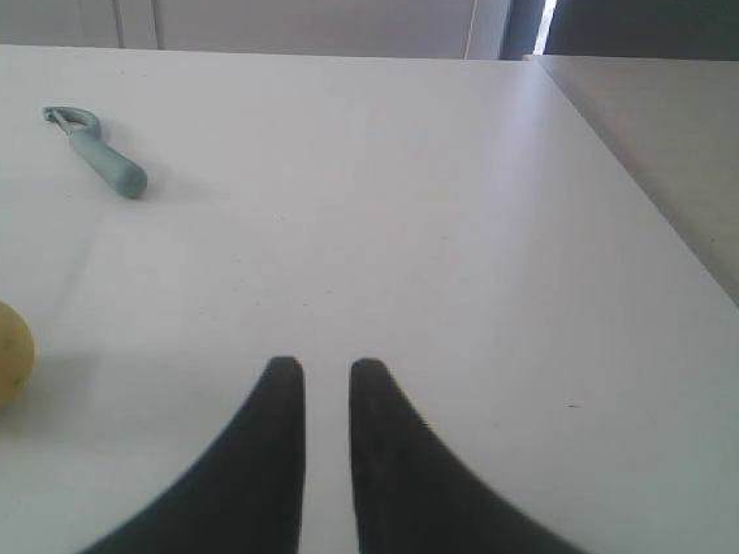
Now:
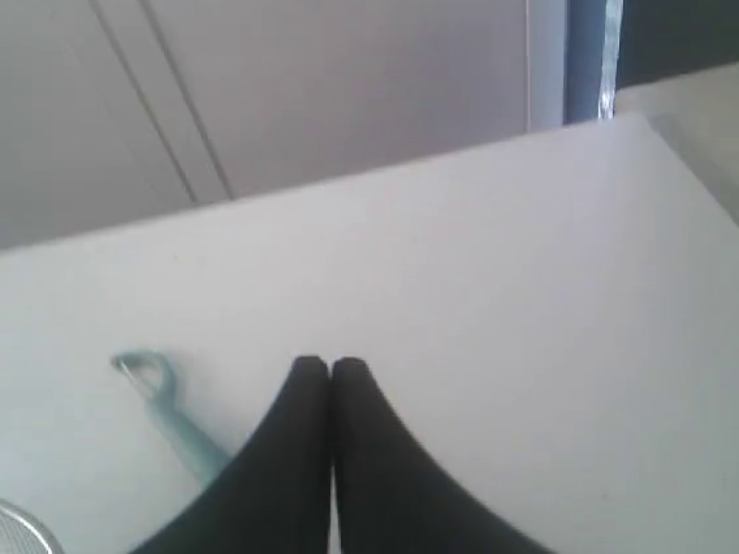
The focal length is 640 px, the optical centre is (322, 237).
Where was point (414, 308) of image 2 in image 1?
[325, 121]
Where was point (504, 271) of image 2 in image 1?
[406, 116]
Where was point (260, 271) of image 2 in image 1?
[197, 82]
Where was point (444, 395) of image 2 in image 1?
[334, 165]
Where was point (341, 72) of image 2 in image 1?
[302, 22]
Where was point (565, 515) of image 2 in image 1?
[411, 233]
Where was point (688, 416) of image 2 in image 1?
[525, 203]
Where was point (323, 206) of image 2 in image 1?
[264, 60]
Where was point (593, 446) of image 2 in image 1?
[446, 206]
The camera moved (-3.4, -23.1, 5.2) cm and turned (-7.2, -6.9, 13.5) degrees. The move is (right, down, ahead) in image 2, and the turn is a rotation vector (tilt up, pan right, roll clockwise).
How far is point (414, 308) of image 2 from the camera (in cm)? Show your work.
Match in image 1: (325, 121)
Lens distortion: small
With the camera's turn undone = (325, 121) rotated by (7.2, 6.9, -13.5) degrees = (365, 29)
Parallax in y = 29 - 308 = -279 px
Pixels from centre = 29 - 237 = -208 px
Depth = (focal length * move down - pixels from centre * move ahead) / parallax = (640 * (-23.1) - (-208) * 5.2) / (-279) = (-14784 - (-1081.6)) / (-279) = -13702.4 / (-279) = 49.1 cm
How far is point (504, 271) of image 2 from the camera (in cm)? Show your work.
Match in image 1: (406, 116)
Lens distortion: small
With the camera's turn undone = (406, 116) rotated by (7.2, 6.9, -13.5) degrees = (447, 1)
Parallax in y = 1 - 271 = -270 px
Pixels from centre = 1 - 237 = -236 px
Depth = (focal length * move down - pixels from centre * move ahead) / parallax = (640 * (-23.1) - (-236) * 5.2) / (-270) = (-14784 - (-1227.2)) / (-270) = -13556.8 / (-270) = 50.2 cm
